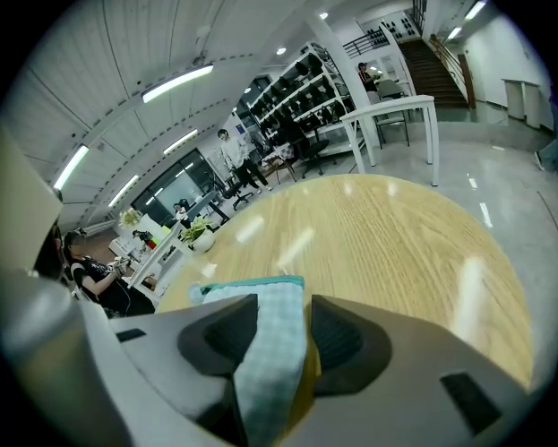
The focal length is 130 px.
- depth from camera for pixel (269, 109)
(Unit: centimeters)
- About 244.1 centimeters
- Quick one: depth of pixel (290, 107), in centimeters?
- About 214.7 centimeters
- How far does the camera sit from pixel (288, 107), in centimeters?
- About 214.0 centimeters
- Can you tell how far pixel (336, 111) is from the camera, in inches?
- About 66.3 inches
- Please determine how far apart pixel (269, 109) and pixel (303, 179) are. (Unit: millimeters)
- About 1768 millimeters
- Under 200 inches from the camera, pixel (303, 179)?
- Yes
